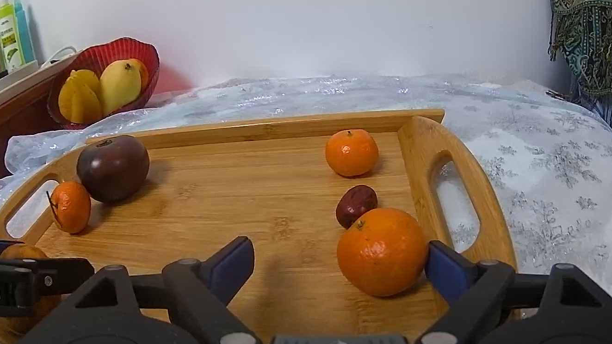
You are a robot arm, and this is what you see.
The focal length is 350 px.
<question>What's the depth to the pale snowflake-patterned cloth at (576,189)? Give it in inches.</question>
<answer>8.9 in or so.</answer>
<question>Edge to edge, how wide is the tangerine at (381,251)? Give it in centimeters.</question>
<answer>Roughly 4.0 cm.</answer>
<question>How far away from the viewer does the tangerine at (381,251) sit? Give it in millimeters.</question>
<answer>I'd say 137 mm.</answer>
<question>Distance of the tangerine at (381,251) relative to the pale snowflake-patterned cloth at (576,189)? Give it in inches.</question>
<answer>roughly 7.5 in</answer>
